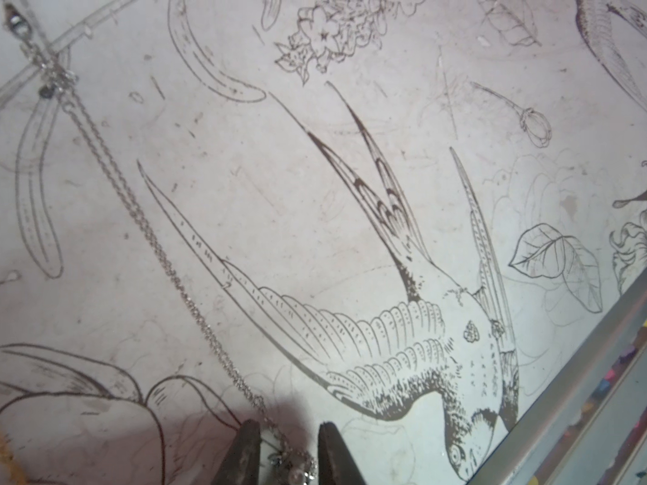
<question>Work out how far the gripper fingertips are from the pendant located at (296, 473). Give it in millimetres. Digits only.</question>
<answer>16</answer>
